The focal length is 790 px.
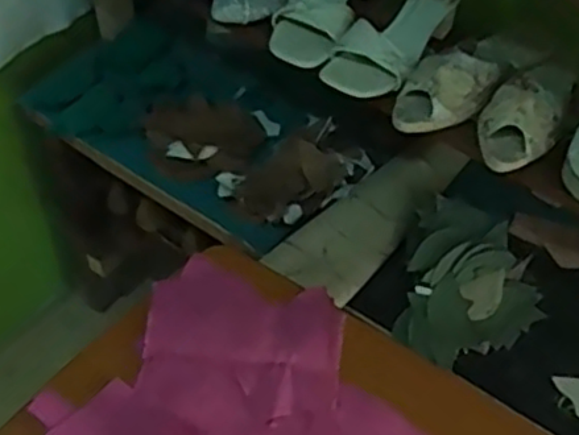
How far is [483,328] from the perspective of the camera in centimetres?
101.5

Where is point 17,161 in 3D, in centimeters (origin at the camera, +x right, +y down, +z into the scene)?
(-46.0, -9.4, 137.2)

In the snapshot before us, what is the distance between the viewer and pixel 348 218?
106.7 centimetres

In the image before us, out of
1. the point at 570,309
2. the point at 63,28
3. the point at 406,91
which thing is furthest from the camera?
the point at 63,28

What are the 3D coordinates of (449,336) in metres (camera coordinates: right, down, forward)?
(0.205, 0.153, 1.009)

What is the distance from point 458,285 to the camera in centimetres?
102.6

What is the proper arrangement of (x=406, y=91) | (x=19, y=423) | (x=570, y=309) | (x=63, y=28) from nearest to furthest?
(x=19, y=423)
(x=406, y=91)
(x=570, y=309)
(x=63, y=28)

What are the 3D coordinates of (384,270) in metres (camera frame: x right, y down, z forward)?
(0.127, 0.072, 1.059)

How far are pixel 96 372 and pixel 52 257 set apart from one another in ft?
2.532

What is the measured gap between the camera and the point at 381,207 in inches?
42.03

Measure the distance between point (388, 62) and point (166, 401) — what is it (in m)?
0.466

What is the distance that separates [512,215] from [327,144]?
294 millimetres

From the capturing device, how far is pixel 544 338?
3.629 feet

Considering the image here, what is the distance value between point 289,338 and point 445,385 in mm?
188

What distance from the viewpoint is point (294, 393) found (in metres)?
0.846

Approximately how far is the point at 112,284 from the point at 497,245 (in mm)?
853

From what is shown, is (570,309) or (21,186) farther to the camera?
(21,186)

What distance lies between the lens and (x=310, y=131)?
124.2cm

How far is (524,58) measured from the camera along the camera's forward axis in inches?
39.02

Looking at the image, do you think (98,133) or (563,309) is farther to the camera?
(98,133)

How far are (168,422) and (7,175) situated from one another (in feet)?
2.370

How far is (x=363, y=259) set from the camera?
1051mm
